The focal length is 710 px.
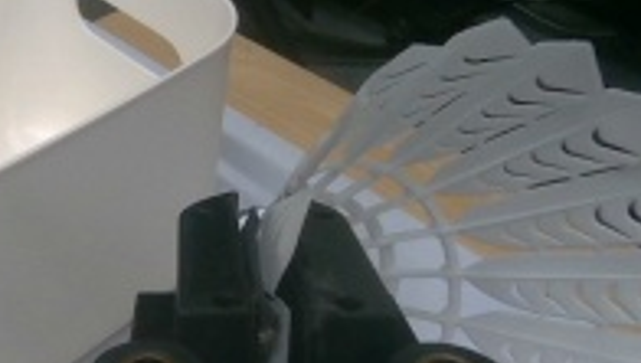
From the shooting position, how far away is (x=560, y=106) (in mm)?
140

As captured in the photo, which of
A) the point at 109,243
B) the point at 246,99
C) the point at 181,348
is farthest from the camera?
the point at 246,99

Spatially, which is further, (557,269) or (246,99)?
(246,99)

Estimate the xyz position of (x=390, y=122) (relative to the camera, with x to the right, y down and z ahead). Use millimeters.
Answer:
(13, -11, 143)

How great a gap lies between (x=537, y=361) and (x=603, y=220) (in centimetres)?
3.8

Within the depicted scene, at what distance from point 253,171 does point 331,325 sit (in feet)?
1.20

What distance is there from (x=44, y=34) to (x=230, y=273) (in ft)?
1.12

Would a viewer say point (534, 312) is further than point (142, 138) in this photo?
No

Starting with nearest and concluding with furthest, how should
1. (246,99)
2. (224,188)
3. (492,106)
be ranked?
(492,106) → (224,188) → (246,99)

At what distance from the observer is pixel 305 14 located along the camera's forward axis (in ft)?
5.44

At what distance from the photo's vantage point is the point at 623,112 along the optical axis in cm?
13.8

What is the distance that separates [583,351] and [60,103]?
32.5 cm

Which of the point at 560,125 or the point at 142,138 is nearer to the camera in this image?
the point at 560,125

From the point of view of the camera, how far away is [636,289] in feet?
0.51

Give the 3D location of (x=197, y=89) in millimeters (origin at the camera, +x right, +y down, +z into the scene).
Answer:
(-47, -35, 268)

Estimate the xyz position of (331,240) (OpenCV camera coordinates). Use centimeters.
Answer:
(0.1, 0.8, 9.9)

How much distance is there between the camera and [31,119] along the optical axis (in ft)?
1.35

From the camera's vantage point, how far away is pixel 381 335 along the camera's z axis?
7.9cm

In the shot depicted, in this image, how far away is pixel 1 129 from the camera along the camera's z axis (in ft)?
1.34

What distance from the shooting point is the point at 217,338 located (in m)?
0.08

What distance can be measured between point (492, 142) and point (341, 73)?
1.52 m

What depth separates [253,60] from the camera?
56.5 centimetres

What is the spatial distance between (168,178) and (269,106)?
244 mm
